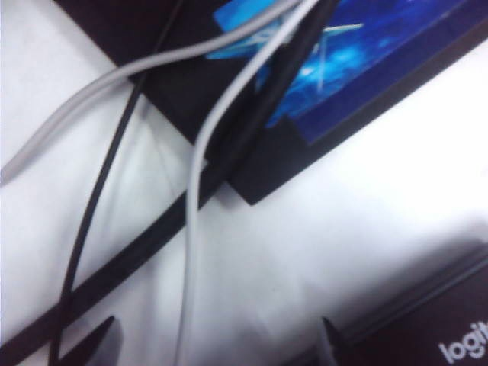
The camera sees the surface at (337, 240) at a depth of 12 cm.
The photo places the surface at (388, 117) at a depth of 13 cm.
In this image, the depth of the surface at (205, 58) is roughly 12 cm.
